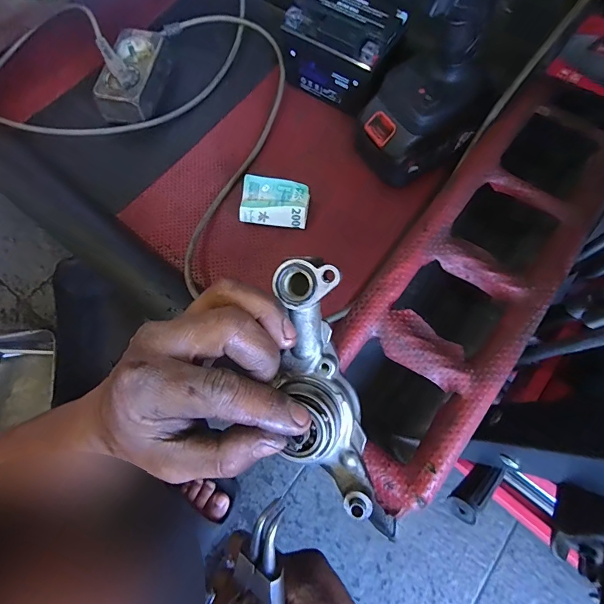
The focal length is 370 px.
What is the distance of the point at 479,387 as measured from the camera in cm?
24.0

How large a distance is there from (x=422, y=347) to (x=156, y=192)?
0.305 meters

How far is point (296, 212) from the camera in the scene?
14.01 inches

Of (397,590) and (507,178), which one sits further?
(397,590)

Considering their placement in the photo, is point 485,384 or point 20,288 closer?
point 485,384

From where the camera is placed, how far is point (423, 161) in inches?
14.57

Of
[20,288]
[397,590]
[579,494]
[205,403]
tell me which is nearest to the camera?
[205,403]

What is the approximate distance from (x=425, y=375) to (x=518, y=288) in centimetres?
9.0

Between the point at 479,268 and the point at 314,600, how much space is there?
0.220 m

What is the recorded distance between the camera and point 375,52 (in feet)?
1.117

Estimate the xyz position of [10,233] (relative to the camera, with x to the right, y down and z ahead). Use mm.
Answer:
(-596, -141, 729)

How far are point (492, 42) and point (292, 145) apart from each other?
0.767 ft

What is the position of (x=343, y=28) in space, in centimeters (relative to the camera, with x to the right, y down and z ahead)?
(4.0, -26.4, 34.5)

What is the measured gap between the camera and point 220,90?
42.8 centimetres

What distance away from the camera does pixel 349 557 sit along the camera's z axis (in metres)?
0.580

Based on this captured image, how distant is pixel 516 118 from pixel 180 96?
35.1 cm

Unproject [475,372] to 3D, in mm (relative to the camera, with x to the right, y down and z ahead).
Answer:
(111, 44, 245)

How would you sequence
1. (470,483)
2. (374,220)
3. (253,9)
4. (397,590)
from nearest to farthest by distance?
(374,220) → (253,9) → (470,483) → (397,590)

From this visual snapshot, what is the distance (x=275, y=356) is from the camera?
0.605ft

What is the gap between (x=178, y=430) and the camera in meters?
0.192

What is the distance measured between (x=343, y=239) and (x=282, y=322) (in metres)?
0.196

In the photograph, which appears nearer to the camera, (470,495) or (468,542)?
(470,495)

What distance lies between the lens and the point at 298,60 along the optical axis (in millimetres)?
392
